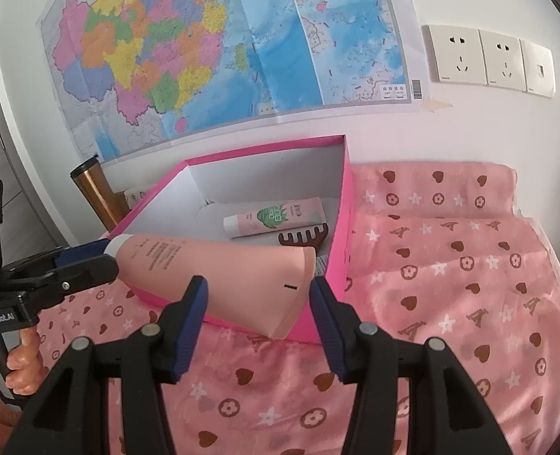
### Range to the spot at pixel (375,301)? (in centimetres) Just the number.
23.8

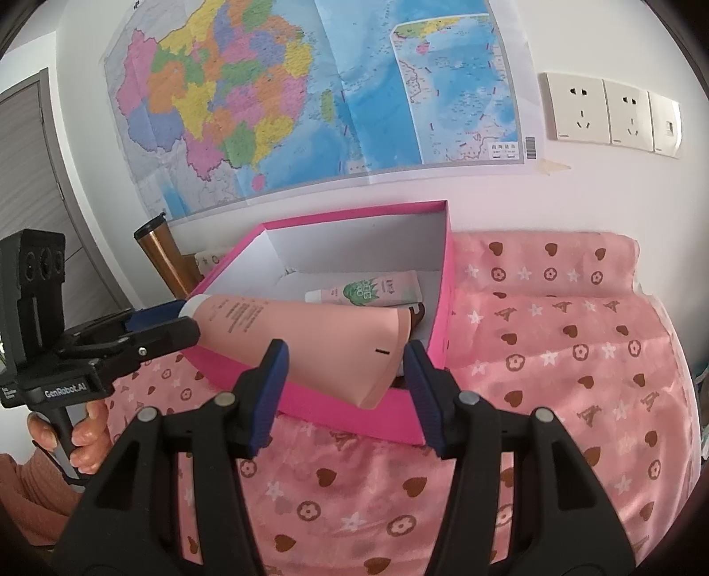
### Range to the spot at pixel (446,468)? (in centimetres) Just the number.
16.9

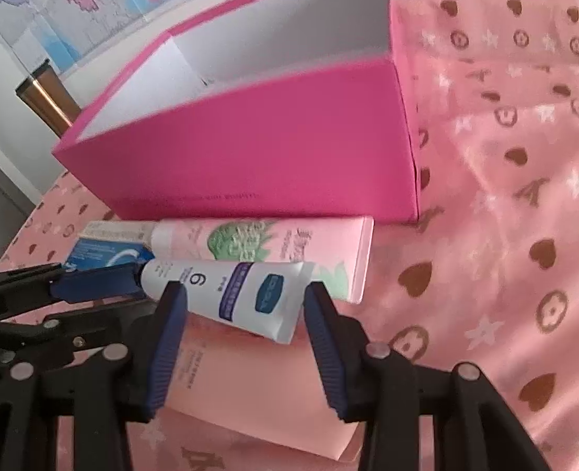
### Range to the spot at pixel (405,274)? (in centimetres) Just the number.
16.6

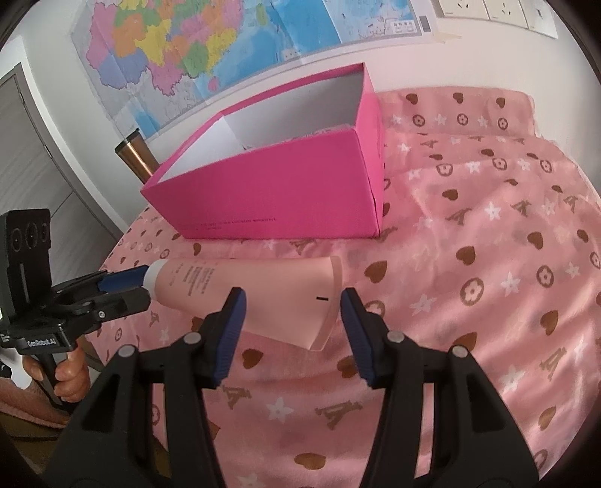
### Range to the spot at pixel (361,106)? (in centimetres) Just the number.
14.9

